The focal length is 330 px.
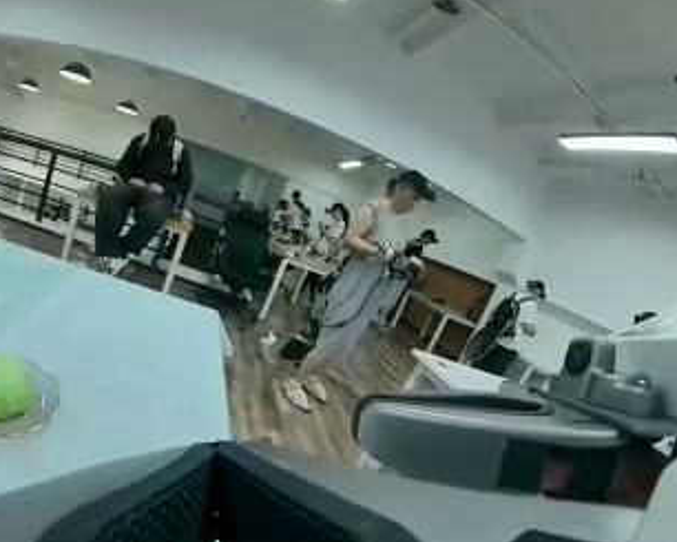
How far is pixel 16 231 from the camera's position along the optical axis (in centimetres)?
235.6

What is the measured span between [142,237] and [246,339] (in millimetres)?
1243

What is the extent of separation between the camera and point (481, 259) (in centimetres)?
539.3

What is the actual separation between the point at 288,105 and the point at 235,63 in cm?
69.7

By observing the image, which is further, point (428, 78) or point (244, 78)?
point (428, 78)

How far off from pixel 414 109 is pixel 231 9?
7.397 ft

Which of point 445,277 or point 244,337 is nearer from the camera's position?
point 244,337

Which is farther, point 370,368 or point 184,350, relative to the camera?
point 370,368

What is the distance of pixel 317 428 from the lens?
2.019 m

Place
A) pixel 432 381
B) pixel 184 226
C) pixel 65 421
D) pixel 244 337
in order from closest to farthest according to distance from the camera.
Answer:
pixel 65 421 → pixel 432 381 → pixel 184 226 → pixel 244 337

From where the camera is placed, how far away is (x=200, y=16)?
2746 millimetres

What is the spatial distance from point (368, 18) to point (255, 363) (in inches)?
145.48

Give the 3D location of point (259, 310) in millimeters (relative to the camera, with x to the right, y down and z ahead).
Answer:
(-820, 430, 3531)

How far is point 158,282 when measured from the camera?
9.367 ft

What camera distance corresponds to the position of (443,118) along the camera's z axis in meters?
4.019

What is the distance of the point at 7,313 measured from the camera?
409 mm

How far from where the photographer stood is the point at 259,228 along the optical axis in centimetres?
330.9

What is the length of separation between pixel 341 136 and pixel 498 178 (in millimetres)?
2247

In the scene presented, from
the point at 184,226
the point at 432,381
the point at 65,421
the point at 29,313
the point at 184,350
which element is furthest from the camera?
the point at 184,226

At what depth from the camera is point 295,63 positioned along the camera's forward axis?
10.656ft

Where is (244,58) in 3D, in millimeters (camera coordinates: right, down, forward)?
(-802, -2192, 3045)

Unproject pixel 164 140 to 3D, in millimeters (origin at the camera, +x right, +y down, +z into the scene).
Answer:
(-1190, -987, 2115)

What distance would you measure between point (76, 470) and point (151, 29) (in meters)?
3.855
